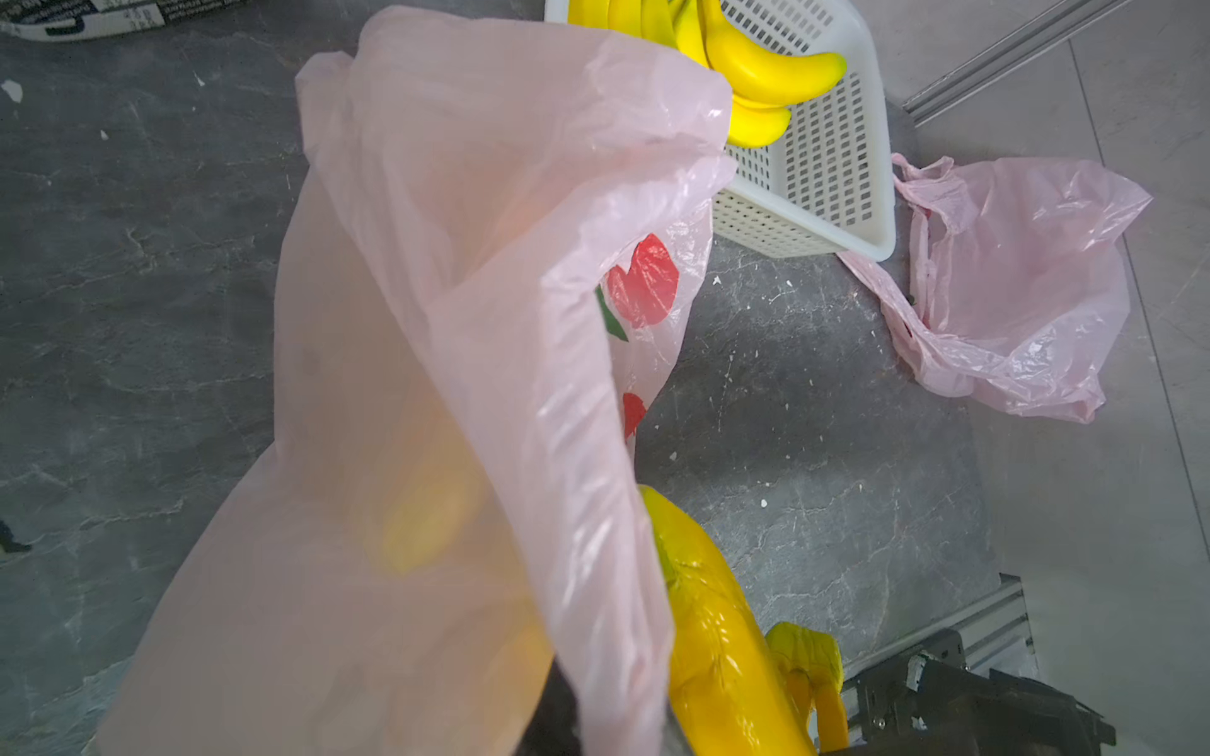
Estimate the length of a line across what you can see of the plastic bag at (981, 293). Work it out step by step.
Real span: about 31.3 cm
Edges: (962, 396), (1008, 158)
Span in the image = sqrt((1008 - 962)^2 + (396 - 158)^2) = 242 px
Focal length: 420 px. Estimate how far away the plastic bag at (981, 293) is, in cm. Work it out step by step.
Depth = focal length * real span / span in the image = 420 * 31.3 / 242 = 54.3 cm
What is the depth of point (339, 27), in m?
0.283
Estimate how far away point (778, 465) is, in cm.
41.5
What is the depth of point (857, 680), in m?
0.420
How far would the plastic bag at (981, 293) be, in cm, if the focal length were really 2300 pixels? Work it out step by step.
Depth = focal length * real span / span in the image = 2300 * 31.3 / 242 = 297.5 cm
